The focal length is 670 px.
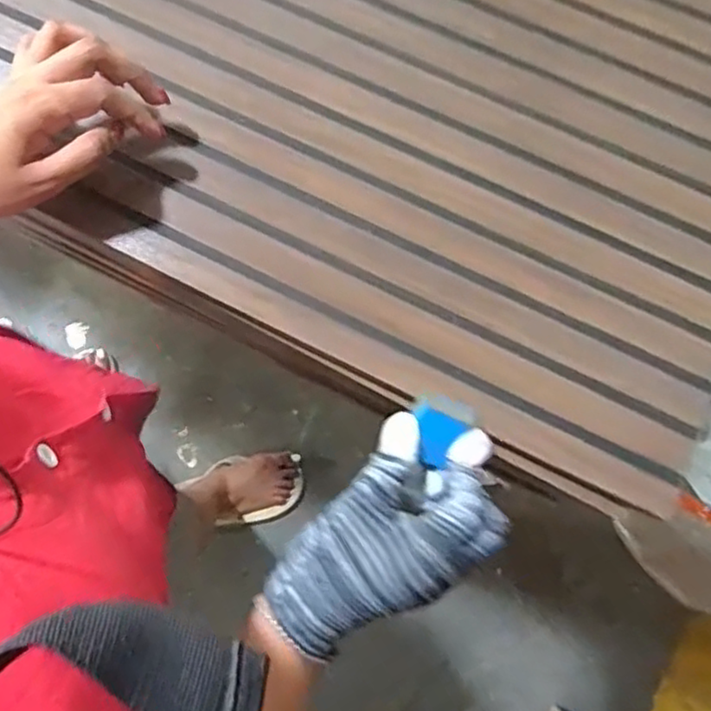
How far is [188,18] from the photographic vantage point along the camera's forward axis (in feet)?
1.506

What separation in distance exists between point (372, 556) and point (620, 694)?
1.232m

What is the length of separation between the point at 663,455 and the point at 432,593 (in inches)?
7.10

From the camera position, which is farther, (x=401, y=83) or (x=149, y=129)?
(x=401, y=83)

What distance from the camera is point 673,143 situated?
518 millimetres

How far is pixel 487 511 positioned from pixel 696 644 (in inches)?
53.63

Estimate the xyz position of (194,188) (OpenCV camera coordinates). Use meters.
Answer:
(-0.112, -0.114, 0.435)

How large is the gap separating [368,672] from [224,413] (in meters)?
0.563

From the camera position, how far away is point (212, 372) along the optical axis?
4.532 ft

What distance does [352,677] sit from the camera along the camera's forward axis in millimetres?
1374

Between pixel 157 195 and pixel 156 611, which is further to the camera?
pixel 157 195

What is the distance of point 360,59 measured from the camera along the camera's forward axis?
483 millimetres

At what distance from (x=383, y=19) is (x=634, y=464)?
34.4cm

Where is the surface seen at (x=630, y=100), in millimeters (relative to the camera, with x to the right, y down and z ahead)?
(185, -184, 516)

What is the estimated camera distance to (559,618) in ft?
4.443

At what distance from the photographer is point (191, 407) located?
139.1 centimetres

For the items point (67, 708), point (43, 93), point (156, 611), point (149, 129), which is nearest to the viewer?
point (156, 611)

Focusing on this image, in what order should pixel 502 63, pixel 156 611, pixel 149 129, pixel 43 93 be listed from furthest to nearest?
pixel 502 63 > pixel 149 129 > pixel 43 93 > pixel 156 611

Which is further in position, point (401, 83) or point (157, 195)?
point (401, 83)

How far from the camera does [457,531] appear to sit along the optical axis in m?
0.397

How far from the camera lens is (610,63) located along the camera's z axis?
52.0cm

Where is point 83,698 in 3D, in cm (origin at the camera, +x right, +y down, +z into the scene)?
(-8.6, 10.5, 20.4)

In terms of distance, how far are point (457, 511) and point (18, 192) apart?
0.310 metres
